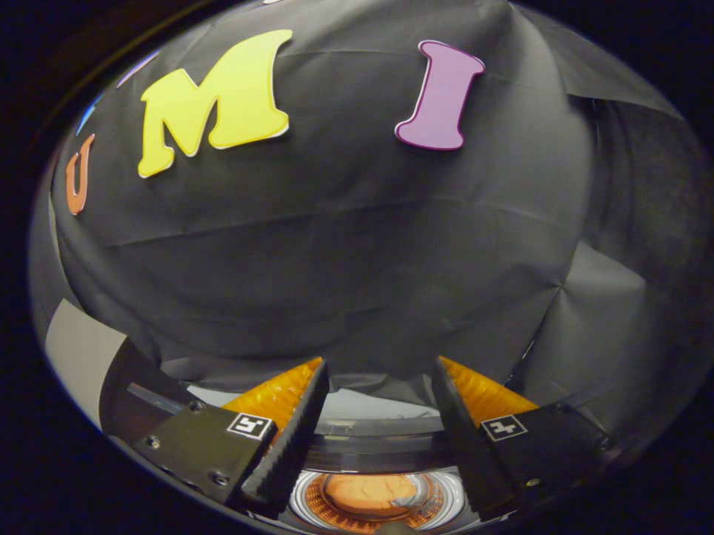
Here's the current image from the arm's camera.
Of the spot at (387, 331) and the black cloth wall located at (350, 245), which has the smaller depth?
The black cloth wall located at (350, 245).

